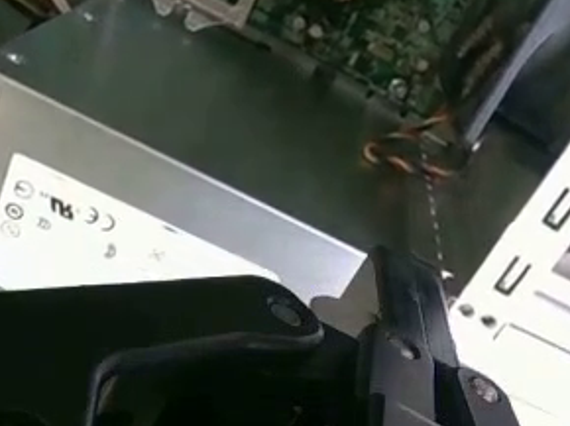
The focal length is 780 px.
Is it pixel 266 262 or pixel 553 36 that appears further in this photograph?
pixel 266 262

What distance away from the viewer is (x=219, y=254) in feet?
0.74

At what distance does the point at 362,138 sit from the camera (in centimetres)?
30.8

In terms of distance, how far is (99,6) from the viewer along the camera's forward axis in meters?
0.29

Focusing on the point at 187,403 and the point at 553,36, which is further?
the point at 553,36

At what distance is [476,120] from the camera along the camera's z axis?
7.92 inches

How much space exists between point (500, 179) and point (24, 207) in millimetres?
136

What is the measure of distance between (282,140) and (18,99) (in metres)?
0.09

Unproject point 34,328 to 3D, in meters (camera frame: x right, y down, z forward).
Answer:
(-0.027, 0.013, 0.086)

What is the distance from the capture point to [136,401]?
0.301 feet

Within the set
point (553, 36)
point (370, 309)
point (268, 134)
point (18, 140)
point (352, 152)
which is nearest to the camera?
point (370, 309)

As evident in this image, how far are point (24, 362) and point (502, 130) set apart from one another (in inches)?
6.29

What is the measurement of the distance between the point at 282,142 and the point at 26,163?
3.21 inches

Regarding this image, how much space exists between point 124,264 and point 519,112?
118 mm

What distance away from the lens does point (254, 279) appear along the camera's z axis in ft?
0.38

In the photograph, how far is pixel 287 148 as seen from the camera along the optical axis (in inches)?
10.30

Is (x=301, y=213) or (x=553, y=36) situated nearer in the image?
(x=553, y=36)

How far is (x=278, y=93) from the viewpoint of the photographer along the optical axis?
0.30 m

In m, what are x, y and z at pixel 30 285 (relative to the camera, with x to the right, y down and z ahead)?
(-0.075, 0.022, 0.237)

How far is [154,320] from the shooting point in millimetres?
96

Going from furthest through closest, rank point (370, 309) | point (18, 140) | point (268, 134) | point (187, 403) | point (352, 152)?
point (352, 152) → point (268, 134) → point (18, 140) → point (370, 309) → point (187, 403)

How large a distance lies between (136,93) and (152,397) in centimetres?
16.0

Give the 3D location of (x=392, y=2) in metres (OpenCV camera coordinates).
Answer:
(0.045, -0.086, 0.331)
